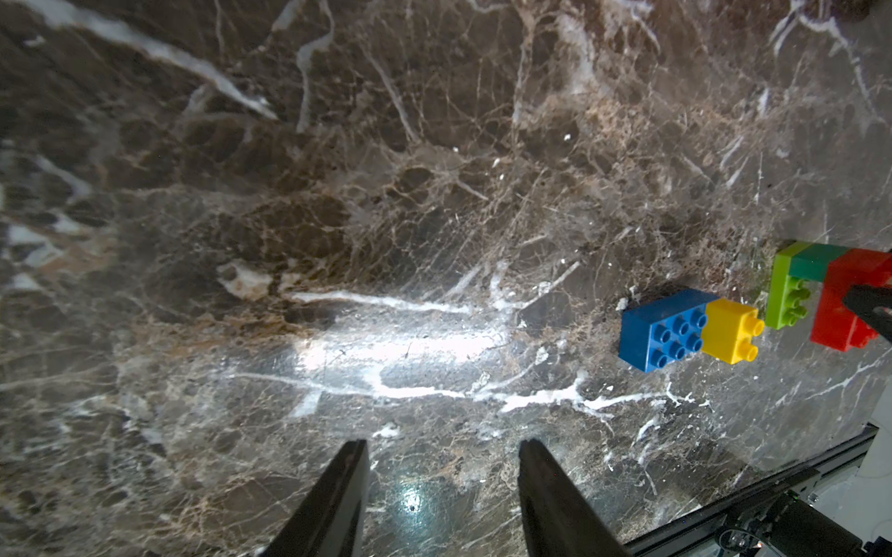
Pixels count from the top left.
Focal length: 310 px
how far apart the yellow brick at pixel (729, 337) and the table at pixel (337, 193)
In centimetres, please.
23.1 cm
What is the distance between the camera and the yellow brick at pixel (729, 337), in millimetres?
187 mm
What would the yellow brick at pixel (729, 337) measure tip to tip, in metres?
0.035 m
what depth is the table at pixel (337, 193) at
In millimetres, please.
118 mm
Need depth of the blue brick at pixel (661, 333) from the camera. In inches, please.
7.1 in
